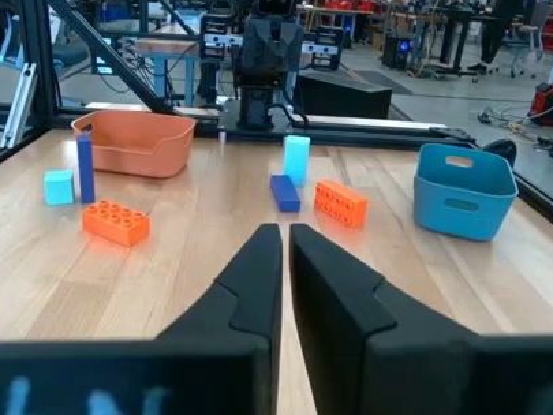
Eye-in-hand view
Query: If a strip of tape covers one side edge of the picture far enough to hide the orange-red block seen at <115, 221> but not the small blue-purple block seen at <284, 193>, which edge is it on: left or right?
Result: left
Query: Is the small blue-purple block seen at <284, 193>'s pixel column index in the image lower than the orange-red block seen at <115, 221>'s?
Result: no
